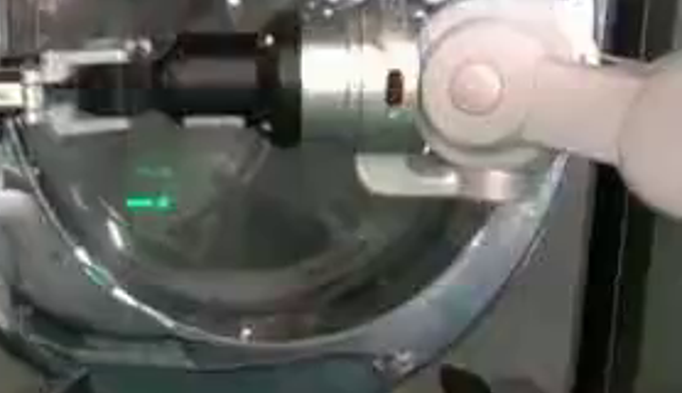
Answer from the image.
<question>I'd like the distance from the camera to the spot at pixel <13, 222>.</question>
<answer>50.2 cm</answer>
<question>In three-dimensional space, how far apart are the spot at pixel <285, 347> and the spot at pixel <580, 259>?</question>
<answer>32.4 cm</answer>
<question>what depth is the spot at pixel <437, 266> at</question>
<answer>64.8 cm</answer>
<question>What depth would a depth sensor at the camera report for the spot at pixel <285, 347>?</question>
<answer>59.9 cm</answer>
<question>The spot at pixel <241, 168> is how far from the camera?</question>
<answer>59.2 cm</answer>
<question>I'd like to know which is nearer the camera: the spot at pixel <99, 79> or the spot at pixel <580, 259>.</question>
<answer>The spot at pixel <99, 79></answer>
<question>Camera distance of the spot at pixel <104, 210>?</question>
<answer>54.7 cm</answer>
